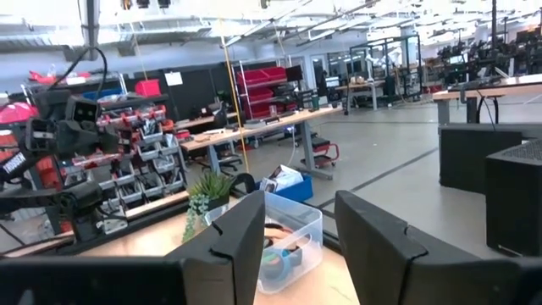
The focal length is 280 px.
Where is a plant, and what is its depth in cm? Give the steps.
Position in the image: (213, 185)
Edges: (198, 182), (229, 189)
Apparent size = √((229 - 198)² + (189 - 182)²) = 32 px
Actual size ≈ 7.9 cm
Distance from the camera = focal length × actual size / apparent size = 280 × 7.9 / 32 = 69.1 cm
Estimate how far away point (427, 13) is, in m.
5.061
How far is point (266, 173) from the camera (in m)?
3.466
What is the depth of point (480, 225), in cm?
174.8
